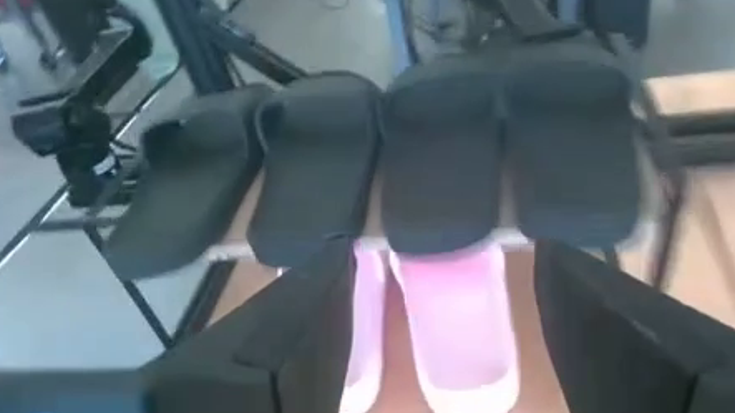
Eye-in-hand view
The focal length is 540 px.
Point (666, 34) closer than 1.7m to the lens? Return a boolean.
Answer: false
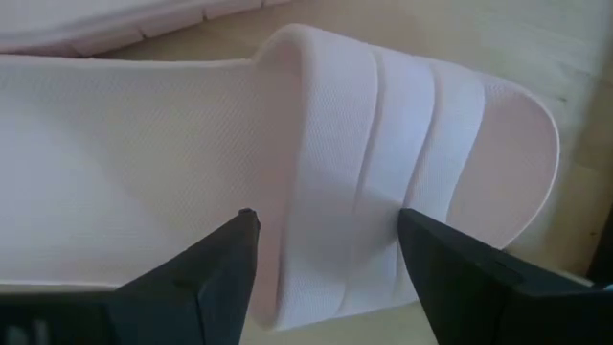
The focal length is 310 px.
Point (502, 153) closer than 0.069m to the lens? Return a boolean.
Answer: false
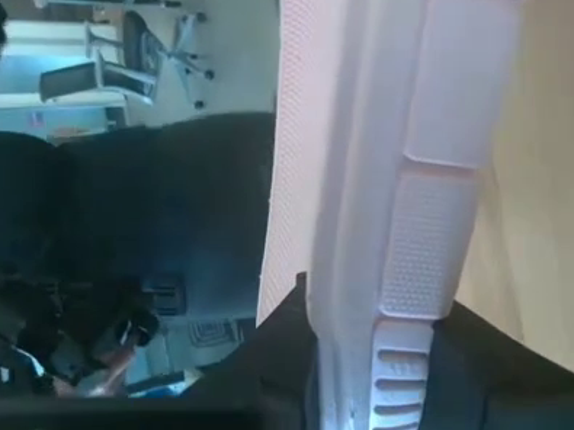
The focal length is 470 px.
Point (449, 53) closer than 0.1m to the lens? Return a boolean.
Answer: true
